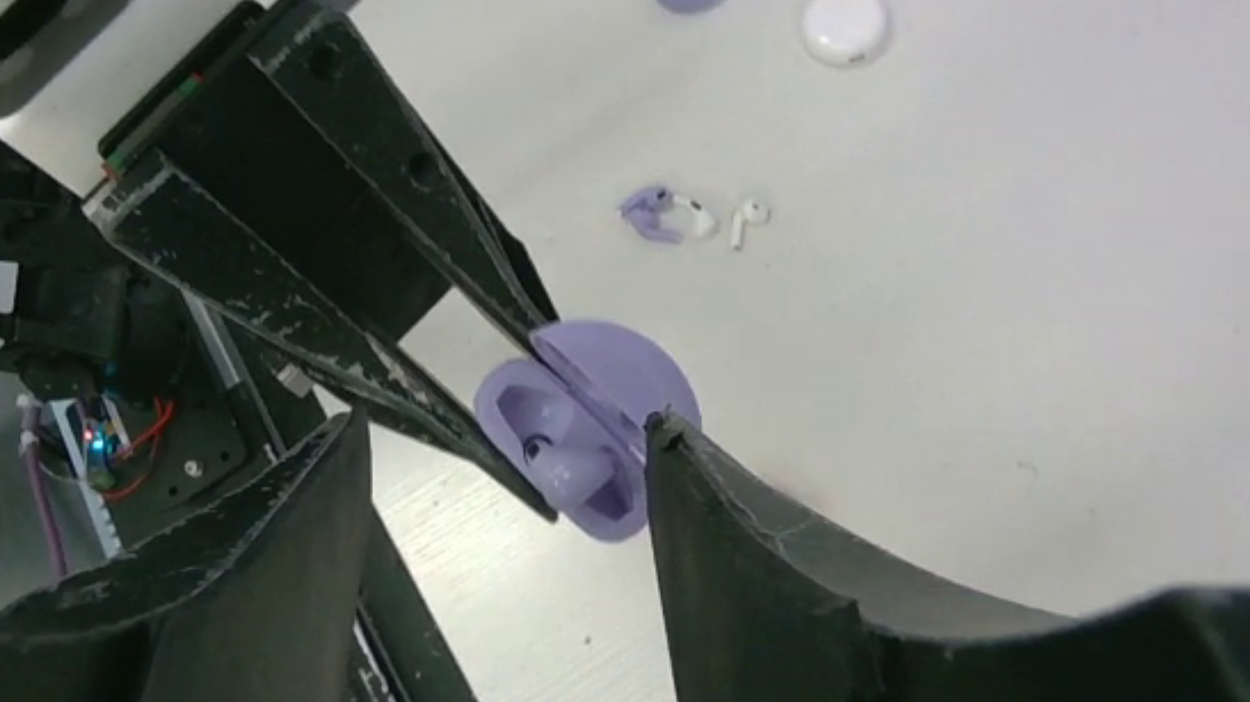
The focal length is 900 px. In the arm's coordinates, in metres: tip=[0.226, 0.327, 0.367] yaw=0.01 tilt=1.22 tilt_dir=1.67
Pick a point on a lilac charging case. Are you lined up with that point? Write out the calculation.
Lilac charging case: at (567, 415)
Where the gripper would land if it went straight down: (562, 473)
Gap right in the picture: about 0.002 m
Gap up in the picture: about 0.012 m
Picture right, in the arm's axes = (cos(yaw), sin(yaw)) = (cos(0.01), sin(0.01)) = (1.000, 0.010)
Picture up, in the arm's axes = (-sin(yaw), cos(yaw)) = (-0.010, 1.000)
Move = gap right * picture right + gap up * picture up = 0.002 * (1.000, 0.010) + 0.012 * (-0.010, 1.000) = (0.002, 0.012) m
New position = tip + move = (0.226, 0.327) + (0.002, 0.012) = (0.228, 0.339) m
Distance to move = sqrt(0.002^2 + 0.012^2) = 0.012 m
Lined up (within 0.02 m)? 0.012 < 0.02, so yes
